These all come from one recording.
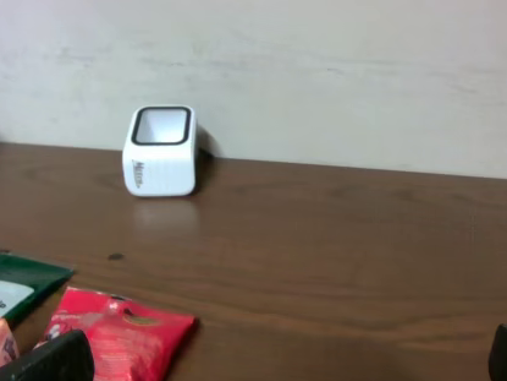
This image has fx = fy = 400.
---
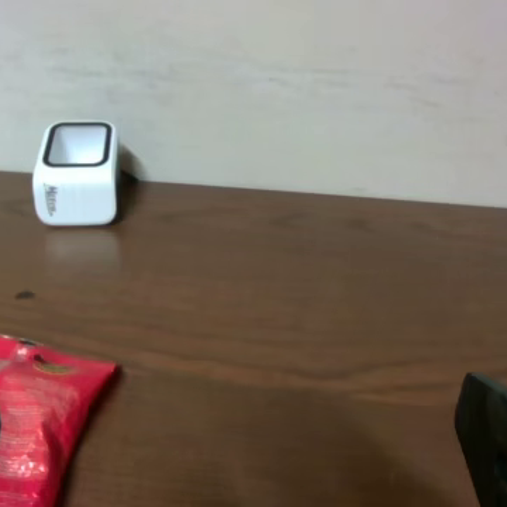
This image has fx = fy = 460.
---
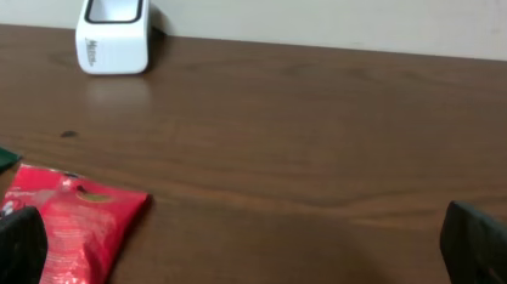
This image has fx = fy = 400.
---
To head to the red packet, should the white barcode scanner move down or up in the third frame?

down

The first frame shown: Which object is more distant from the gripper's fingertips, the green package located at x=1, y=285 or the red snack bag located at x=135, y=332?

the green package

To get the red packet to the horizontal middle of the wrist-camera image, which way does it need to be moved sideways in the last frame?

right

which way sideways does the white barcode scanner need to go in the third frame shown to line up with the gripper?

right

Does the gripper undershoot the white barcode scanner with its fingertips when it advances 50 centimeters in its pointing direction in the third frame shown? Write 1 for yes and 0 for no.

0

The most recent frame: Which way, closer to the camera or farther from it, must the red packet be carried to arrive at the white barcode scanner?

farther

